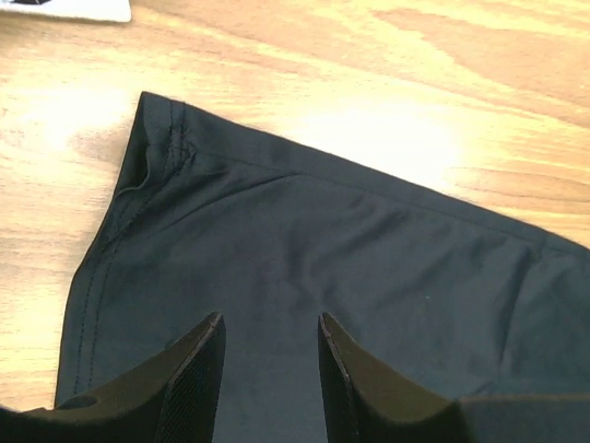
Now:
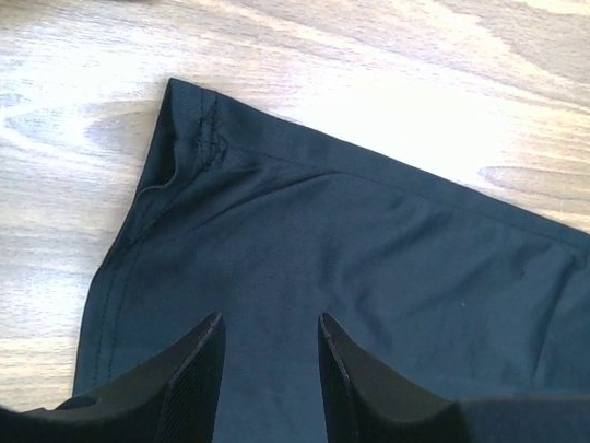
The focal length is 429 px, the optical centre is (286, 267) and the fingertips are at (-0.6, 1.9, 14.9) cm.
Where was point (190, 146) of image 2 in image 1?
[161, 151]
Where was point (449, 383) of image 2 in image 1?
[419, 374]
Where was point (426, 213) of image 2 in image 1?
[385, 211]
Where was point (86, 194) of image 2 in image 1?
[67, 197]
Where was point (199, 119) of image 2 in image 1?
[169, 127]
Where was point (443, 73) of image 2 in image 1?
[393, 83]
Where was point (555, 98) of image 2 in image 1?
[500, 104]
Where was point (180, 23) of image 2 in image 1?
[150, 43]
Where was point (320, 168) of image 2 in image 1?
[283, 171]
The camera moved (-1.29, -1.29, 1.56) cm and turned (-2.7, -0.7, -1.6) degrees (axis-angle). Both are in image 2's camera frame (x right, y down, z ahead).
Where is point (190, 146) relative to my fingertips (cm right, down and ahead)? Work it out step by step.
In image 1: (161, 151)
Lens distortion: small
Corrected for the turn = (161, 151) rotated by (2.7, 0.7, 1.6) degrees = (169, 126)
Disparity in x = 169 - 190 = -21 px
Pixels from centre = 169 - 286 = -117 px
Depth = (focal length × move right - pixels from centre × move ahead) / disparity = (429 × (-1.29) - (-117) × 1.56) / (-21) = (-553.41 - (-182.52)) / (-21) = -370.89 / (-21) = 17.7 cm
Right of the camera = (x - centre x) × depth / focal length = (190 - 286) × 17.7 / 429 = -4.0 cm
Down from the camera = (y - centre y) × depth / focal length = (146 - 267) × 17.7 / 429 = -5.0 cm
Offset = (right, down, depth) - fingertips = (-4.0, -5.0, 17.7) - (-0.6, 1.9, 14.9) = (-3.4, -6.9, 2.8) cm
Between the fingers? no
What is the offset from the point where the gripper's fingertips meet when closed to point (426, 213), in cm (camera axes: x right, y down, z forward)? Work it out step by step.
In image 1: (385, 211)
Lens distortion: small
Corrected for the turn = (385, 211) rotated by (2.7, 0.7, 1.6) degrees = (393, 193)
Disparity in x = 393 - 426 = -33 px
Pixels from centre = 393 - 286 = 107 px
Depth = (focal length × move right - pixels from centre × move ahead) / disparity = (429 × (-1.29) - 107 × 1.56) / (-33) = (-553.41 - 166.92) / (-33) = -720.33 / (-33) = 21.8 cm
Right of the camera = (x - centre x) × depth / focal length = (426 - 286) × 21.8 / 429 = 7.1 cm
Down from the camera = (y - centre y) × depth / focal length = (213 - 267) × 21.8 / 429 = -2.7 cm
Offset = (right, down, depth) - fingertips = (7.1, -2.7, 21.8) - (-0.6, 1.9, 14.9) = (7.7, -4.6, 6.9) cm
Between the fingers? no
